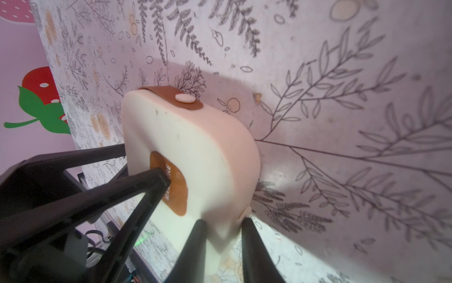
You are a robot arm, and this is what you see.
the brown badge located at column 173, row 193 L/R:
Left
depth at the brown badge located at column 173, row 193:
10.3 cm
